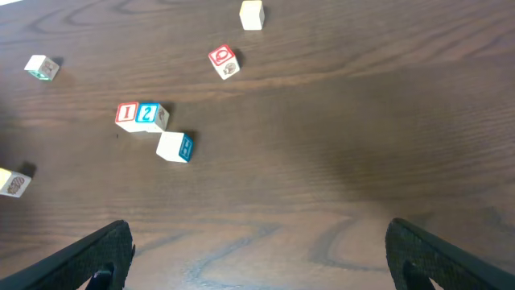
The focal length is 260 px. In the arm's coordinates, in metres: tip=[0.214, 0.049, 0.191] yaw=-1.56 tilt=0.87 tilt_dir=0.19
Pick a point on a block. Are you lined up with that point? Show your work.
Block: pixel (174, 150)
Spot straight below the gripper: (294, 254)
Error right in the picture ≈ -0.136 m
Error up in the picture ≈ 0.116 m
Picture right, in the arm's axes = (cos(yaw), sin(yaw)) = (cos(-1.56), sin(-1.56)) = (0.011, -1.000)
Picture up, in the arm's axes = (-sin(yaw), cos(yaw)) = (1.000, 0.011)
Move = error right · picture right + error up · picture up = -0.136 · (0.011, -1.000) + 0.116 · (1.000, 0.011) = (0.115, 0.137) m
New position = tip + move = (0.214, 0.049) + (0.115, 0.137) = (0.329, 0.186) m
Length of the move = √(0.115² + 0.137²) = 0.179 m
Lined up (within 0.02 m)? 0.179 ≥ 0.02, so no
